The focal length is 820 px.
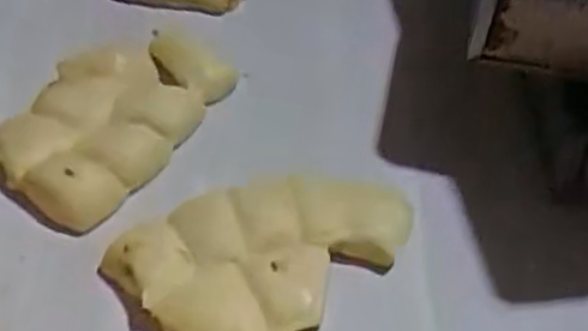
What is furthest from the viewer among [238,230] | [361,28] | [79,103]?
[361,28]

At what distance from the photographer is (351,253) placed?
1.438 ft

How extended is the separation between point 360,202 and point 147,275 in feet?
0.404

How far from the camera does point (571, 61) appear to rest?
1.502ft

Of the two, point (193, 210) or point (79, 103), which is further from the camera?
point (79, 103)

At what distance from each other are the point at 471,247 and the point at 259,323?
0.140 metres

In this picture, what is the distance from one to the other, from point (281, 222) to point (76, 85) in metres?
0.162

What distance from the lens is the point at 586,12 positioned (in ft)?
1.416

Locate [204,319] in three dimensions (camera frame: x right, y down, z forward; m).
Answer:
(-0.041, 0.072, 0.381)

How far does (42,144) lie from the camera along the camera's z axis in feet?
1.561

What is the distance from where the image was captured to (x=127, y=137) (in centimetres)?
47.1

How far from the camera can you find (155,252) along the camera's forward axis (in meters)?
0.411

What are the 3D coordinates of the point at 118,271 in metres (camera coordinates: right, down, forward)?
(-0.089, 0.054, 0.418)

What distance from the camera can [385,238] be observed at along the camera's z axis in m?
0.435

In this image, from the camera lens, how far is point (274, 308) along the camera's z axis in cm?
39.7

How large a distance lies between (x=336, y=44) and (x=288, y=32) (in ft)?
0.211

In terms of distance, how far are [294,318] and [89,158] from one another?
154 mm

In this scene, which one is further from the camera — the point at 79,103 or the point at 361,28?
the point at 361,28

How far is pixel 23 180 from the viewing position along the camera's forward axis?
466mm

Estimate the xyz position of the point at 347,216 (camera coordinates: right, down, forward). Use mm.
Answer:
(29, 28, 440)

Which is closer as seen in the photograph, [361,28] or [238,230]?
[238,230]

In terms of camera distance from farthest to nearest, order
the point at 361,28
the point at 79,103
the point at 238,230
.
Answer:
the point at 361,28 → the point at 79,103 → the point at 238,230

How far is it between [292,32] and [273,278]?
641 mm
